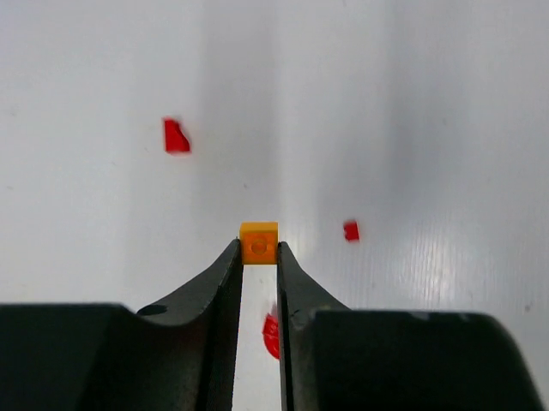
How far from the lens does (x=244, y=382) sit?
30.8 cm

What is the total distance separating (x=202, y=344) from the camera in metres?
0.06

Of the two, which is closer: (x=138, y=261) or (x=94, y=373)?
(x=94, y=373)

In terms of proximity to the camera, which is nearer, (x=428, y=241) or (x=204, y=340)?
(x=204, y=340)

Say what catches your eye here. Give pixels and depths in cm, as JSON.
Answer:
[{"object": "tiny red lego", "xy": [350, 229], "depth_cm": 28.9}, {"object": "tiny orange lego", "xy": [259, 242], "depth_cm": 14.0}, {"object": "red wedge lego", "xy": [176, 135], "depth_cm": 31.7}]

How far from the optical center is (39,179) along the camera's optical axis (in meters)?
0.36

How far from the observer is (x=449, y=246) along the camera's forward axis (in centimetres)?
27.5

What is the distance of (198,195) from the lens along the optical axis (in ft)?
1.05

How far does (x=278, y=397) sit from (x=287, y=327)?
26.7cm

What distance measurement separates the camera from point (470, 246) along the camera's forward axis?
0.27 metres

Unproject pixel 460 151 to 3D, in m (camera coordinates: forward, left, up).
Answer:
(0.274, -0.154, 0.047)

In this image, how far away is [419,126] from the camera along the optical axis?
0.28 meters

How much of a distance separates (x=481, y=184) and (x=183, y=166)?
262 mm

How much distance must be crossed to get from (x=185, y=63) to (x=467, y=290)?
1.064ft

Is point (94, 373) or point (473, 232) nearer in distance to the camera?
point (94, 373)

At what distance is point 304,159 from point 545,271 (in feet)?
0.69

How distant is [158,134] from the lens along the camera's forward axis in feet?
1.08

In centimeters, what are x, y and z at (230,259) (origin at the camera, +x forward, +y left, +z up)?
(11.9, 1.5, -1.8)
